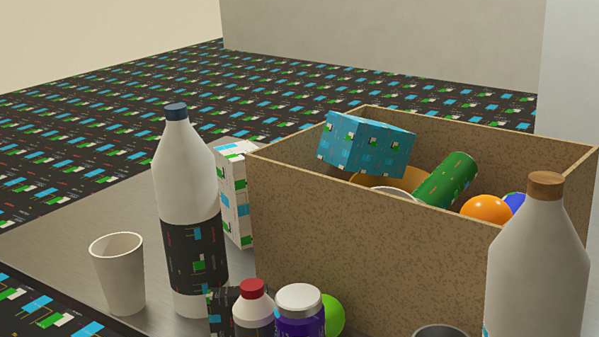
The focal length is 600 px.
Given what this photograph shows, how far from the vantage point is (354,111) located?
1.05 meters

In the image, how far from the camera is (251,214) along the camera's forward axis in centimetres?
91.7

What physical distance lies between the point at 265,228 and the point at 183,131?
202 millimetres

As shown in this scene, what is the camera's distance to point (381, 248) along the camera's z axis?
75.4cm

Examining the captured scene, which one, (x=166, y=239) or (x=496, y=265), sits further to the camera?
(x=166, y=239)

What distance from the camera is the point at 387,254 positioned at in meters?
0.75

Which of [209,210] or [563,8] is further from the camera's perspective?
[563,8]

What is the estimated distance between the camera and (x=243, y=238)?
3.453 feet

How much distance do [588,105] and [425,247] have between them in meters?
1.33

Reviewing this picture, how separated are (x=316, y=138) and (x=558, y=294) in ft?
1.75

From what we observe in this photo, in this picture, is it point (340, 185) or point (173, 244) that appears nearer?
point (340, 185)

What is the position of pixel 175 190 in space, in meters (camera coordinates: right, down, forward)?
(-0.166, 0.030, 0.804)

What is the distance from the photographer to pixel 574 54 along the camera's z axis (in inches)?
69.98

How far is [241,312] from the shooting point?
0.75m

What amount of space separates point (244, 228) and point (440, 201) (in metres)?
0.36

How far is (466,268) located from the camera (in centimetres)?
67.6

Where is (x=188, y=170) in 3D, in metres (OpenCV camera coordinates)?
(-0.147, 0.003, 0.796)
